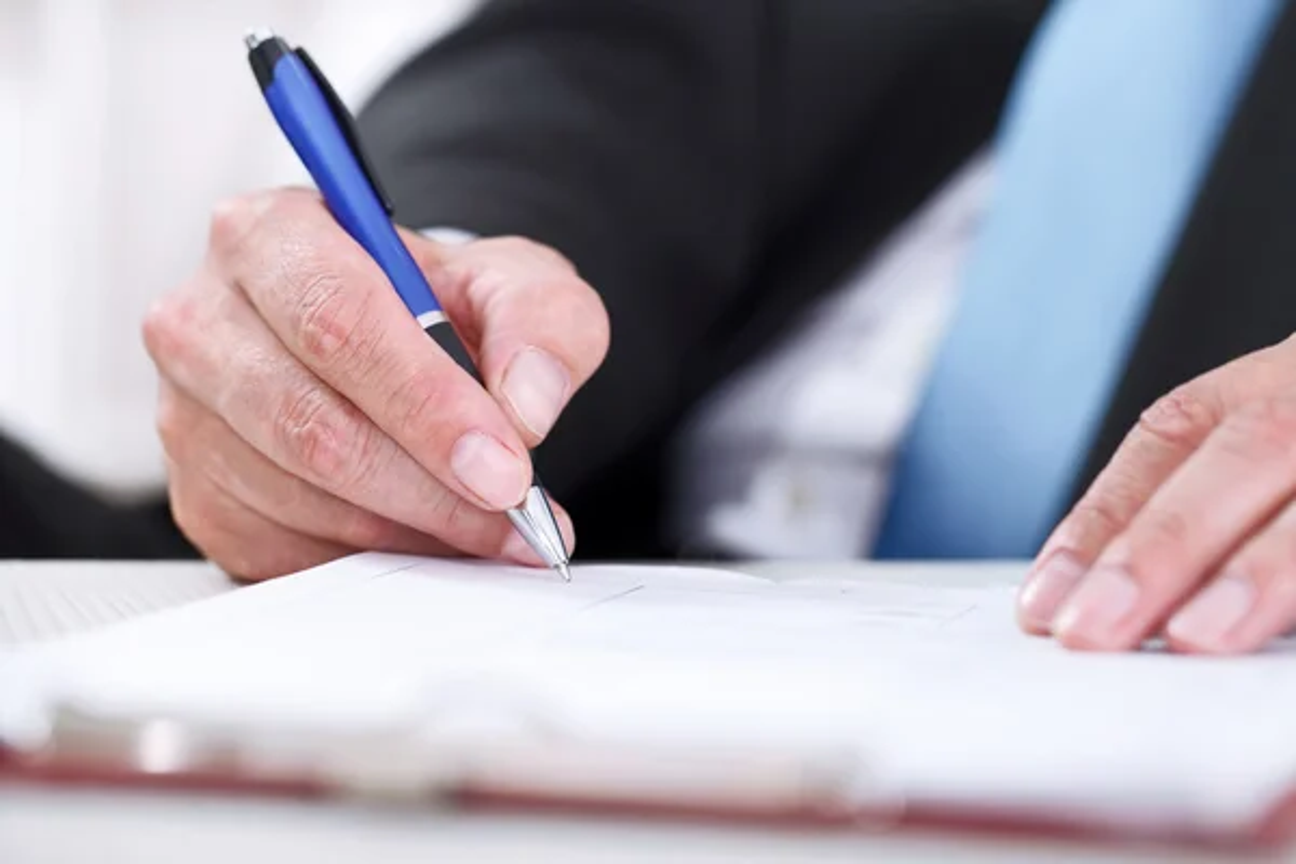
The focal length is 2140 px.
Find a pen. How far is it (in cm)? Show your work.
Pixel: (374, 225)
Endpoints: (262, 31), (569, 579)
Size in the image = sqrt((569 - 262)^2 + (579 - 31)^2) = 628 px
Real size: about 13.1 cm
Depth = focal length * real size / size in the image = 2140 * 13.1 / 628 = 44.6 cm
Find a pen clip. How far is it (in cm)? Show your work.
Pixel: (346, 128)
Endpoints: (303, 48), (392, 212)
Size in the image = sqrt((392 - 303)^2 + (212 - 48)^2) = 187 px
Real size: about 3.9 cm
Depth = focal length * real size / size in the image = 2140 * 3.9 / 187 = 44.6 cm
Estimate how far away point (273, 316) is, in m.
0.44
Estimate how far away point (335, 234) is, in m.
0.44
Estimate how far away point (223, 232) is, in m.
0.47
